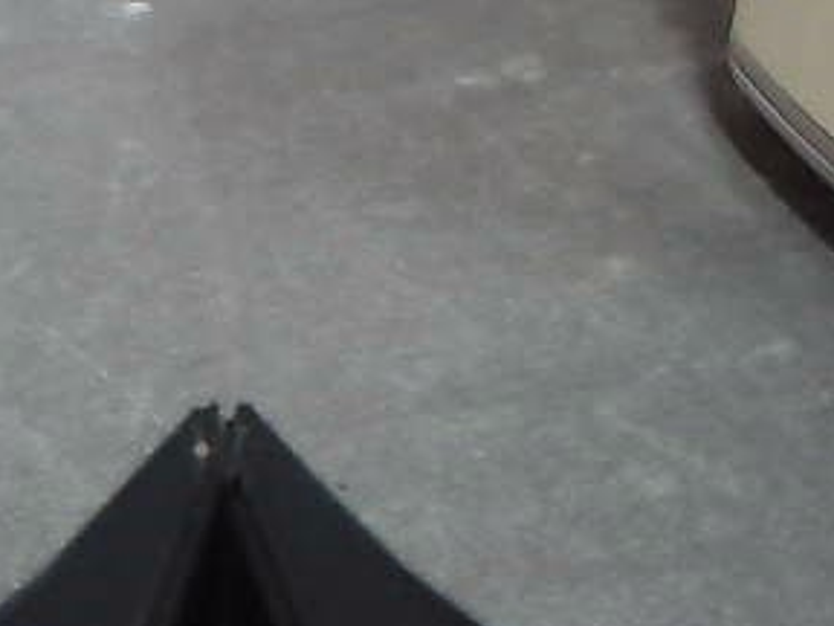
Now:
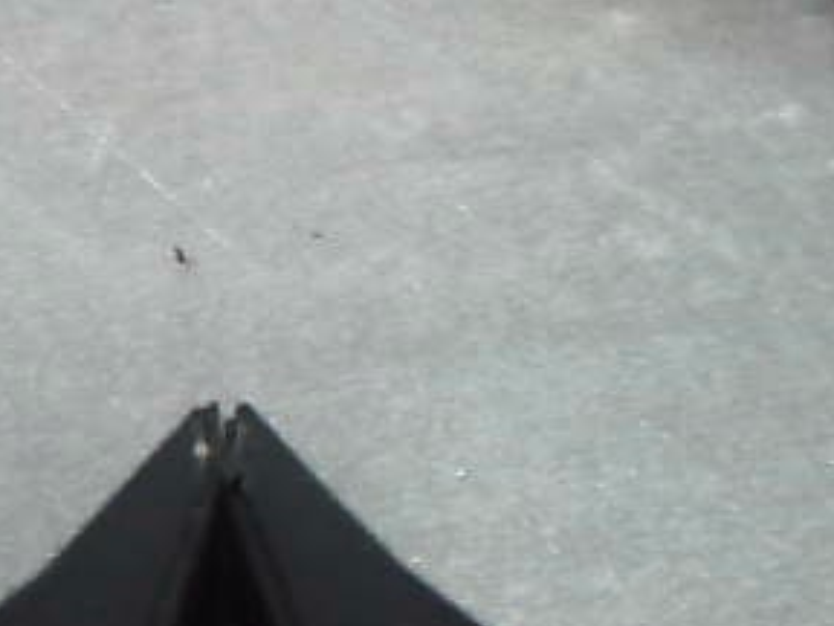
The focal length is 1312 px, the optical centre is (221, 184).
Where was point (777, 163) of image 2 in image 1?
[772, 397]
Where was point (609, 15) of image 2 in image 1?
[606, 261]
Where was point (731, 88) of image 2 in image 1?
[723, 326]
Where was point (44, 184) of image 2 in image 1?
[88, 450]
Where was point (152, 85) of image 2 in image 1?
[184, 350]
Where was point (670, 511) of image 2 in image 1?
out of view
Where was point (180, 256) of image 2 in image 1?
hidden
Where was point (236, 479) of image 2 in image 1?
on the gripper
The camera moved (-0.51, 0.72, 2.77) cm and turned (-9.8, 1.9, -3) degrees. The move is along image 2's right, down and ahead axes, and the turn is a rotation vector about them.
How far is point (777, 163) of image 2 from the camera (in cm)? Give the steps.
In image 1: (772, 397)
Lens distortion: small
Corrected for the turn = (772, 397) rotated by (9.8, -1.9, 3) degrees = (708, 196)
Disparity in x = 708 - 777 = -69 px
Pixels from centre = 708 - 221 = 487 px
Depth = (focal length * move right - pixels from centre * move ahead) / disparity = (1312 * (-0.51) - 487 * 2.77) / (-69) = (-669.12 - 1348.99) / (-69) = -2018.11 / (-69) = 29.2 cm
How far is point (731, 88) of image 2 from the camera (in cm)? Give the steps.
In image 1: (723, 326)
Lens distortion: small
Corrected for the turn = (723, 326) rotated by (9.8, -1.9, 3) degrees = (669, 125)
Disparity in x = 669 - 731 = -62 px
Pixels from centre = 669 - 221 = 448 px
Depth = (focal length * move right - pixels from centre * move ahead) / disparity = (1312 * (-0.51) - 448 * 2.77) / (-62) = (-669.12 - 1240.96) / (-62) = -1910.08 / (-62) = 30.8 cm
